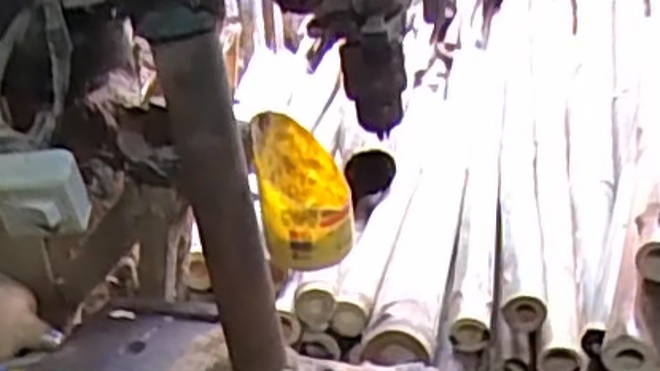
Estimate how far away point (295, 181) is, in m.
0.883
